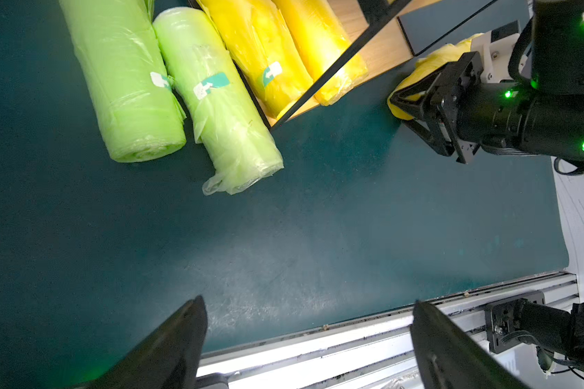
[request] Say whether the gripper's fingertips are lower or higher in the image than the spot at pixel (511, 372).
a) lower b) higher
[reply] b
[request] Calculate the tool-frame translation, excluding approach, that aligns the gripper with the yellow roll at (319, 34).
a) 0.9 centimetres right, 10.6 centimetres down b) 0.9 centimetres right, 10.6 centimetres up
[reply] b
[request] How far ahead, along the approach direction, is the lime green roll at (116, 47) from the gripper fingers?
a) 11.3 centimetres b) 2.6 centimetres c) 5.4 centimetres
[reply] a
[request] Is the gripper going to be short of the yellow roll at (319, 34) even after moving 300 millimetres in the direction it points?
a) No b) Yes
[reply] a
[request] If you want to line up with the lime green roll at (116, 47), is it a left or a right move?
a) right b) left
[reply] b
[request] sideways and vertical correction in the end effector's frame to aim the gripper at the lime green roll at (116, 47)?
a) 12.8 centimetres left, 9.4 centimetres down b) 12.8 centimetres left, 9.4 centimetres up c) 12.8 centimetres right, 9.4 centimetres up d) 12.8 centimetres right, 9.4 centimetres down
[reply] b
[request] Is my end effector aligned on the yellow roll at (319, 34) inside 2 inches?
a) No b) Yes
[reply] a
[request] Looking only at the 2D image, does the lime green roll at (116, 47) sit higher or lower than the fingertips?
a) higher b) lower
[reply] a
